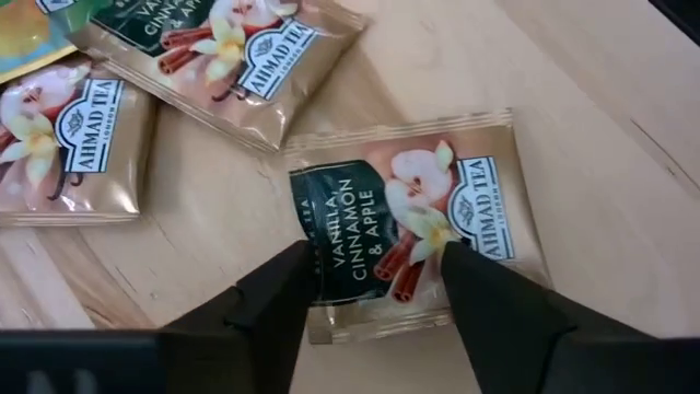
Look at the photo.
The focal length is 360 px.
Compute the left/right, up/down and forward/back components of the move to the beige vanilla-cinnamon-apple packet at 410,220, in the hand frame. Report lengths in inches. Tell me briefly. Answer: 0.3 in right, 0.5 in up and 0.1 in forward to reach the beige vanilla-cinnamon-apple packet at 410,220.
